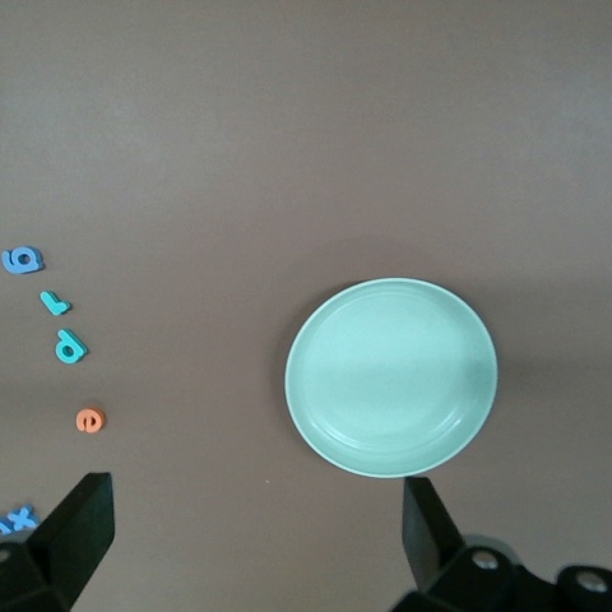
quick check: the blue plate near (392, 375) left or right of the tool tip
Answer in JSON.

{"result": "right"}

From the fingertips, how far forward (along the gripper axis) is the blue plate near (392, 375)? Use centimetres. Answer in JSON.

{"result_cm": 31.3}

